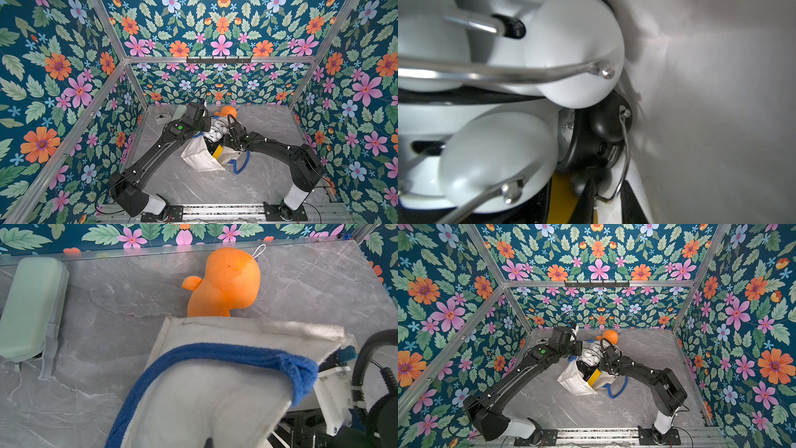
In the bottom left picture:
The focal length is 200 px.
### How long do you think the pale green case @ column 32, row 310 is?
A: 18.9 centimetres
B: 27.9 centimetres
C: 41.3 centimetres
A

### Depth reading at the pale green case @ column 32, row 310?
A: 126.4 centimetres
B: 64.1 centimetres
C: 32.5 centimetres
C

